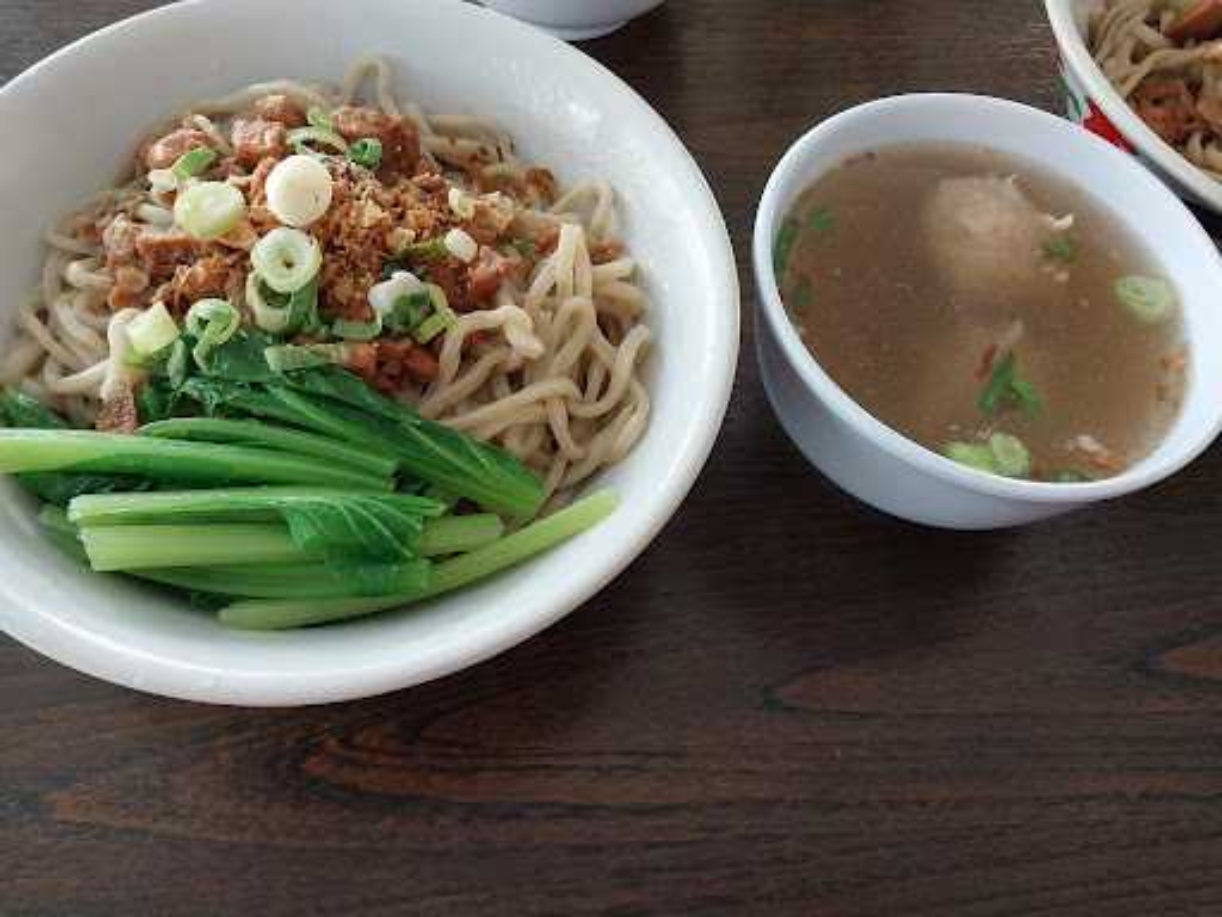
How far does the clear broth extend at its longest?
4.2 inches.
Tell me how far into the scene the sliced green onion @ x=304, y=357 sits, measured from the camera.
15.3 inches.
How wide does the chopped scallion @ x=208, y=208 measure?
0.6 inches.
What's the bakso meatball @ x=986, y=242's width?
1.2 inches.
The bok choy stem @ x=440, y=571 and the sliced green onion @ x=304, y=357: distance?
2.3 inches.
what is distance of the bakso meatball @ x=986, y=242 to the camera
17.1 inches.
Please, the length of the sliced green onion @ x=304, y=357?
0.7 inches.
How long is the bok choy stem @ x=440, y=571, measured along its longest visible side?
3.6 inches.
